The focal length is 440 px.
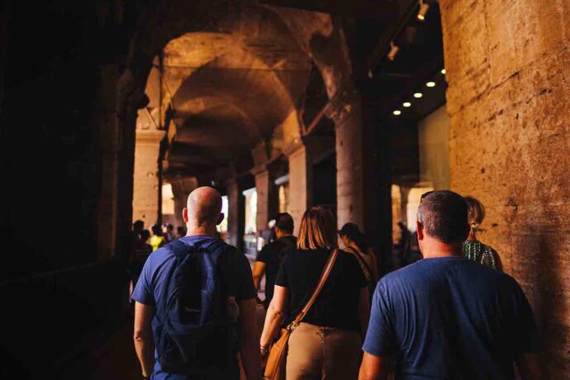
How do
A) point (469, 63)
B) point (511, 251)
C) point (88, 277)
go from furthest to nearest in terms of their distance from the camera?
1. point (88, 277)
2. point (469, 63)
3. point (511, 251)

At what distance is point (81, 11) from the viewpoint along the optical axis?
18.5 ft

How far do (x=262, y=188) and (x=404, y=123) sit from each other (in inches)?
319

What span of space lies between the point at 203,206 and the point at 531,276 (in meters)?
1.84

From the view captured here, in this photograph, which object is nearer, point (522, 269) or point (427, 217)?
point (427, 217)

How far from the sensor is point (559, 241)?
7.22 ft

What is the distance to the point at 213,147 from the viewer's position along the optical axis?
70.7ft

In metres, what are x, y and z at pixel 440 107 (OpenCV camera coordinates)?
(3.26, -1.72, 9.27)

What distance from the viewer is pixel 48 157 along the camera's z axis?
556 centimetres

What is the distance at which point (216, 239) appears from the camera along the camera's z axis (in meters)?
1.86

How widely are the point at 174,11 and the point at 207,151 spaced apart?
1440 cm

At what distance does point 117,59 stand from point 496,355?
5917mm

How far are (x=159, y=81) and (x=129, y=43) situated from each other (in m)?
5.38

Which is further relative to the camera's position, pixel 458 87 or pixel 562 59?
pixel 458 87

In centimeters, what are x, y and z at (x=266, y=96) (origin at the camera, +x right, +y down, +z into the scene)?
(-60, -303, 1428)

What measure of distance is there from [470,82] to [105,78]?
4.65 meters

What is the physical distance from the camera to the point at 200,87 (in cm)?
1398

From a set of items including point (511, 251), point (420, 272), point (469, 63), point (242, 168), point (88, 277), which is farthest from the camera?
point (242, 168)

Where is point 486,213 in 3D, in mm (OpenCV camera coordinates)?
(1343, 157, 2953)

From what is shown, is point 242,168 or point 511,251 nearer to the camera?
point 511,251

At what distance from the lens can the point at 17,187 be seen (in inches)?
211

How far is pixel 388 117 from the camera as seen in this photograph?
842 centimetres

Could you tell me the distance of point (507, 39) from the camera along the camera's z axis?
8.77 feet
